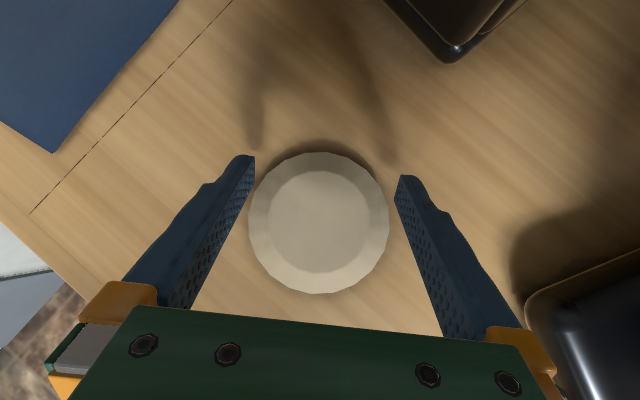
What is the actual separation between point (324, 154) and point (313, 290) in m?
0.082

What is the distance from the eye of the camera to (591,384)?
0.146m

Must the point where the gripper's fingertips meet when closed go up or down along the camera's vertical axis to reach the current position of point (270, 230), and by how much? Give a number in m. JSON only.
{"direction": "down", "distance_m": 0.030}

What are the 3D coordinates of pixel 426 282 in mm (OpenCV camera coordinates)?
(41, 31, 113)

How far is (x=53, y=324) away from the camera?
1054 mm

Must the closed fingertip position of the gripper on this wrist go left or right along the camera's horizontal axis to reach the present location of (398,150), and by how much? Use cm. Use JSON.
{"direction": "right", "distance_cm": 4.7}

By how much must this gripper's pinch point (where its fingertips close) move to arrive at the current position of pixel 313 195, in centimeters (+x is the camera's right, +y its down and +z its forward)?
(-0.7, 1.0, 0.6)

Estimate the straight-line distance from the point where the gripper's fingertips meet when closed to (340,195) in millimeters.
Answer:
14

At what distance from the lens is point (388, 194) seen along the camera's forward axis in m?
0.190

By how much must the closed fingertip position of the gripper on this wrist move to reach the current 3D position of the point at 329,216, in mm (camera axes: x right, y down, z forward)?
(2, 22, 5)

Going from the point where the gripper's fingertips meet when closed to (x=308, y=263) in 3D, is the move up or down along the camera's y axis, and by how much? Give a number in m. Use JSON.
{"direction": "down", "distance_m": 0.049}

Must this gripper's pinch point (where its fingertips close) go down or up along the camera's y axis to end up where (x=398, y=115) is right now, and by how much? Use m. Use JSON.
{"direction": "up", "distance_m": 0.043}

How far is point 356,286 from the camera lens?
186 mm

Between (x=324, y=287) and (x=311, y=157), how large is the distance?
7.8cm

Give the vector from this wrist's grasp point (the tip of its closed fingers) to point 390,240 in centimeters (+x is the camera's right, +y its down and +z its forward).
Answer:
(4.1, 3.8, 2.0)

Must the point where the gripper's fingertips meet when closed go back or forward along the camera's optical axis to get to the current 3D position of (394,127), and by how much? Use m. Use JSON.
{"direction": "forward", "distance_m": 0.026}

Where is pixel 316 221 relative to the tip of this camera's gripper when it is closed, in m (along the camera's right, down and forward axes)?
(-0.006, 0.025, 0.005)

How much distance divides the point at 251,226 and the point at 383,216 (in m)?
0.079

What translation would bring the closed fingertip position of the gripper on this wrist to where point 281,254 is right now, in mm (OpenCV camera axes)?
(-26, 43, 3)

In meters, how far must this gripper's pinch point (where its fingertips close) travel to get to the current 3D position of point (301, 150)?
0.035
